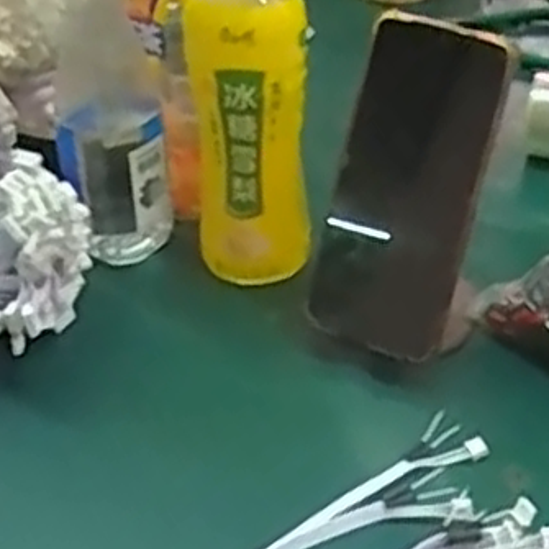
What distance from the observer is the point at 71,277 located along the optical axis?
0.576 m

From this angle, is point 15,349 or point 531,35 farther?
point 531,35

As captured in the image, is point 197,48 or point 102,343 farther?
point 102,343

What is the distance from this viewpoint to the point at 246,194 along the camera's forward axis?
56.9 cm

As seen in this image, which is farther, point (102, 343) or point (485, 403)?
point (102, 343)

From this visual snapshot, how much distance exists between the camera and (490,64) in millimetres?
472

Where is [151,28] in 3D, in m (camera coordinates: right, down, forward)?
(-0.070, -0.140, 0.590)

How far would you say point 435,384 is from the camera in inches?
20.35

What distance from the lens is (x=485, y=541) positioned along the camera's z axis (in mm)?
419

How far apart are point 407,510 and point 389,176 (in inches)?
6.59

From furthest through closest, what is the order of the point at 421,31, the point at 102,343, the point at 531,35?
the point at 531,35 → the point at 102,343 → the point at 421,31

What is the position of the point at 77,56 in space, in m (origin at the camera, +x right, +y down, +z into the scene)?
(-0.115, -0.128, 0.613)

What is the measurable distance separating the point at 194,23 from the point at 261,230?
0.130 metres

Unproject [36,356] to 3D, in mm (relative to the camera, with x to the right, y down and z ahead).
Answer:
(-124, 42, 562)

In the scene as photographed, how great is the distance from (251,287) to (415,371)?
125 mm

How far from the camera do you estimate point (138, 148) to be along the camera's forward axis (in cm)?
58.5

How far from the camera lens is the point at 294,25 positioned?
20.26 inches

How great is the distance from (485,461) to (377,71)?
0.197m

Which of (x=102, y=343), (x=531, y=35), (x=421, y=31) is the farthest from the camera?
(x=531, y=35)

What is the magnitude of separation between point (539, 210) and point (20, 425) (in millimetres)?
384

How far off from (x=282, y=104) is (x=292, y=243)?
3.66 inches

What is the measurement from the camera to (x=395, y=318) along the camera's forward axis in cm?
51.9

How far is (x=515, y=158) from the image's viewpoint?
0.697 metres
